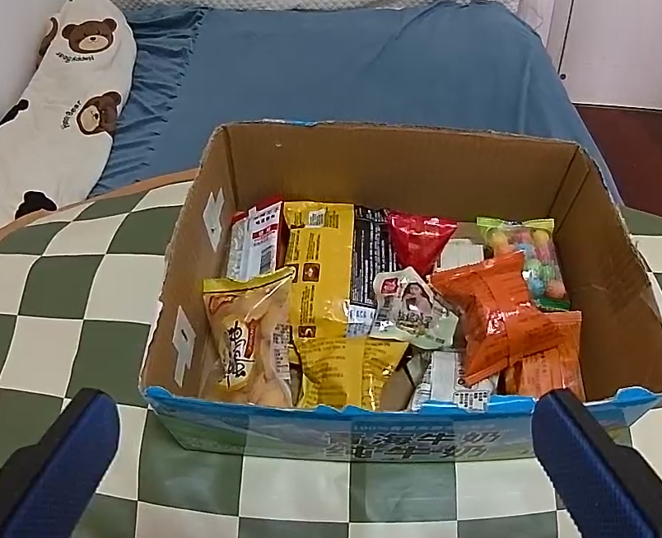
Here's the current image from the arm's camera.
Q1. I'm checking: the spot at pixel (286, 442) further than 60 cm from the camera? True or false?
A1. False.

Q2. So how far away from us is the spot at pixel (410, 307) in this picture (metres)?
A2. 0.423 m.

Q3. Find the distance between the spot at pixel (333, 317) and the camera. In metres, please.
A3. 0.437 m.

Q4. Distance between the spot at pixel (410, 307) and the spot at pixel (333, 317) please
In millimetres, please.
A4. 67 mm.

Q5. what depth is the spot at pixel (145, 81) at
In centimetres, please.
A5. 134.8 cm.

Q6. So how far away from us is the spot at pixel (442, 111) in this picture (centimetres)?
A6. 116.0 cm.

